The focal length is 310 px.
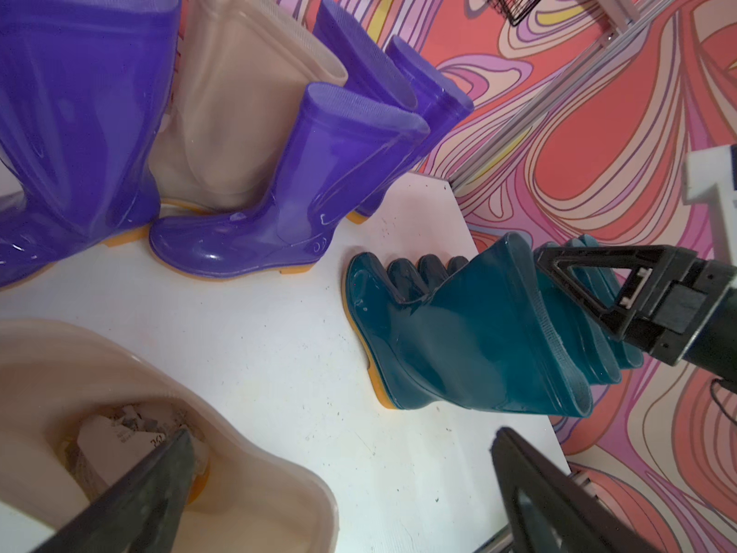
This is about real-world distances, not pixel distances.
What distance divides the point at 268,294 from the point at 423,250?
388 mm

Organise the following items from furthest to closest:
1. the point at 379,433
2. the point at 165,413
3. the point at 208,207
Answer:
the point at 379,433, the point at 208,207, the point at 165,413

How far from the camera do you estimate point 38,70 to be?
0.171m

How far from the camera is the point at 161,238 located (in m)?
0.355

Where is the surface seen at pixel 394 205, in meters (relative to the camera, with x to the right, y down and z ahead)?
(0.059, -0.157, 0.730)

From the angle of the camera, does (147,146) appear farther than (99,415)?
Yes

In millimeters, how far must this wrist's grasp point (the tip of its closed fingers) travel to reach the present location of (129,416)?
207

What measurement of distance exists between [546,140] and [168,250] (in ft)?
2.728

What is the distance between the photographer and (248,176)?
37.6 centimetres

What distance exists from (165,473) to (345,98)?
284mm

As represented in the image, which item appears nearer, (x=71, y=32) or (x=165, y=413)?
(x=71, y=32)

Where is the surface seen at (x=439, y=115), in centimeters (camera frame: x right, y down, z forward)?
(10.3, -22.4, 46.6)

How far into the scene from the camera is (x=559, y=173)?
0.749m

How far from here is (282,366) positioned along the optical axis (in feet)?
1.394

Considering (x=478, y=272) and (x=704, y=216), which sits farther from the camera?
(x=704, y=216)

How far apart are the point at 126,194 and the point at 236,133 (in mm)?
129

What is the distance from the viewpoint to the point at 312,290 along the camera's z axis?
0.505m

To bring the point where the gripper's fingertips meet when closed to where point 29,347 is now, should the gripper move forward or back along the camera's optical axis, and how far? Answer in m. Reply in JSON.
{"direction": "forward", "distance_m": 0.018}

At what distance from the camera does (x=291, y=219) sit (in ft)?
1.230

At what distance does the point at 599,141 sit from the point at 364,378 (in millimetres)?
670

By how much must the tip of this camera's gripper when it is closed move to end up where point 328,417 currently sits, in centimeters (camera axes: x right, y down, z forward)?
(-5.0, 13.6, 33.8)

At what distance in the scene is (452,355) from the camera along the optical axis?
383 mm

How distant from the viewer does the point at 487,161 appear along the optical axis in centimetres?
89.1

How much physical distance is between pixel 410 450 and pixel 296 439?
18.8 cm

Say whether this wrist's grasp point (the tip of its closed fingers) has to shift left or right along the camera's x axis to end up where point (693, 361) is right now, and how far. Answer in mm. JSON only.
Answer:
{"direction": "right", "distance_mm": 219}

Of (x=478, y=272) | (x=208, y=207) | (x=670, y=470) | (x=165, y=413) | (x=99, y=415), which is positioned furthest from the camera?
(x=670, y=470)

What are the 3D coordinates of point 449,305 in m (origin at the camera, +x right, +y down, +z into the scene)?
(0.099, 0.034, 0.394)
